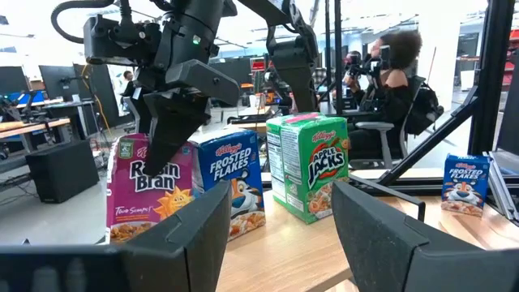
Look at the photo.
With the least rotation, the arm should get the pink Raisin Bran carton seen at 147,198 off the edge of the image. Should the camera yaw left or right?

right

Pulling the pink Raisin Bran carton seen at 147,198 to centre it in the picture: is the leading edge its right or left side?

right

